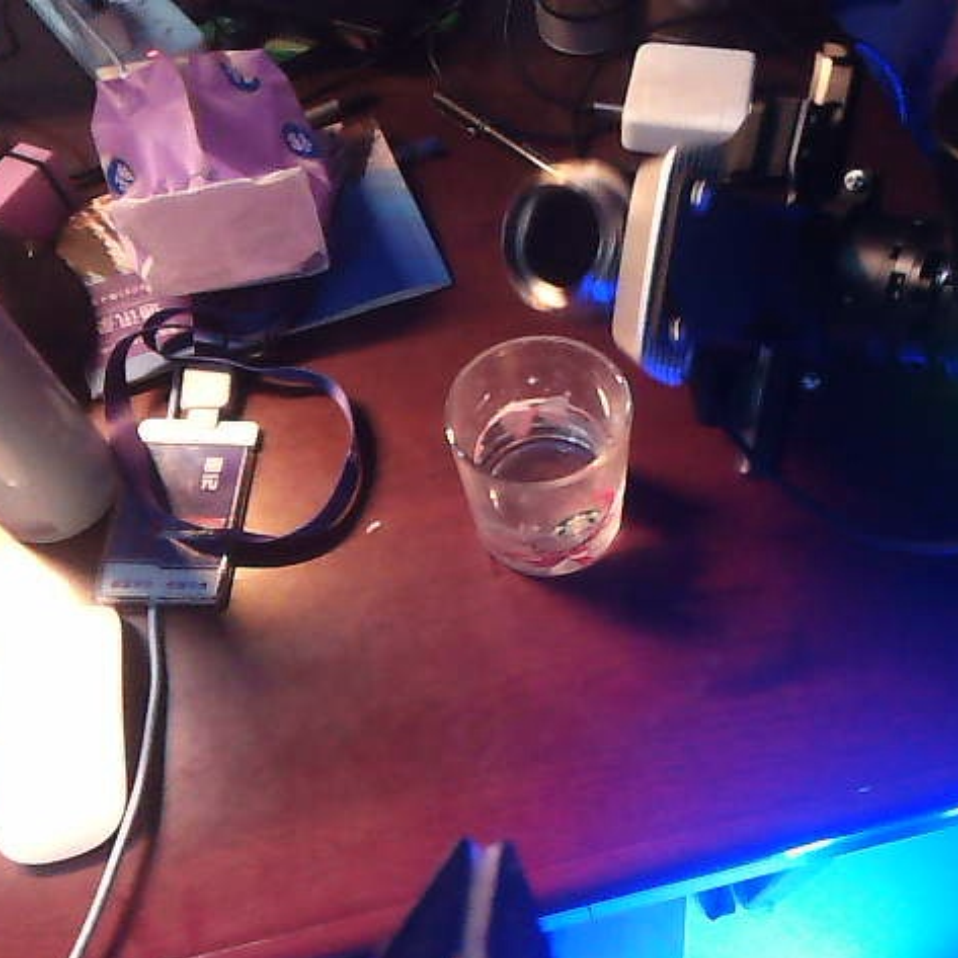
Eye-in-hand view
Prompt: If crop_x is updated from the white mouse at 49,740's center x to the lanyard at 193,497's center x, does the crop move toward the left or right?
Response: right

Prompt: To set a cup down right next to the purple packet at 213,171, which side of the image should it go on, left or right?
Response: left

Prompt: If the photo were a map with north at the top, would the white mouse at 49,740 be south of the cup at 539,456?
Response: yes

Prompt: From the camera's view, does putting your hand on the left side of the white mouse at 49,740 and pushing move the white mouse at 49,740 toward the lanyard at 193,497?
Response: yes

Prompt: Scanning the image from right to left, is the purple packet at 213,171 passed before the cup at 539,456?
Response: no

